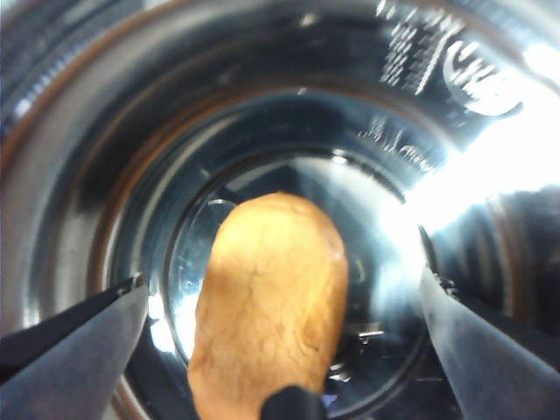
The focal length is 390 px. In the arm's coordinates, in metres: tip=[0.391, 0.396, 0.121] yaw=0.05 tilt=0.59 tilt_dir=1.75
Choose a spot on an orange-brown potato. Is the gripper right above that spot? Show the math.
Orange-brown potato: pixel (272, 298)
Going straight down, the gripper lands at: (286, 284)
Error right in the image ≈ -0.004 m
Error up in the image ≈ -0.005 m
Image right, in the arm's axes = (cos(yaw), sin(yaw)) = (cos(0.05), sin(0.05)) = (0.999, 0.050)
Image up, in the arm's axes = (-sin(yaw), cos(yaw)) = (-0.050, 0.999)
Move = error right * image right + error up * image up = -0.004 * (0.999, 0.050) + (-0.005) * (-0.050, 0.999) = (-0.004, -0.005) m
Goal = tip + move = (0.391, 0.396) + (-0.004, -0.005) = (0.387, 0.391) m
Length of the move = sqrt((-0.004)^2 + (-0.005)^2) = 0.006 m
Lined up (within 0.02 m)? 0.006 < 0.02, so yes
